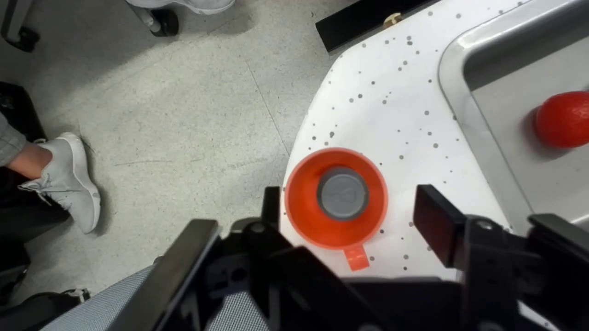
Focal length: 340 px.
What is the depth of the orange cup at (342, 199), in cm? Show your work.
Physical size ~ 5.5 cm
Edge pixels: (313, 244), (368, 159)
Apparent size = sqrt((368 - 313)**2 + (244 - 159)**2) = 101 px
Distance = focal length * physical size / apparent size = 340 * 5.5 / 101 = 18.5 cm
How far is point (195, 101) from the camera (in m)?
0.799
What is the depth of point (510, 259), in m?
0.096
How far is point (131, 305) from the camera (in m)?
0.084
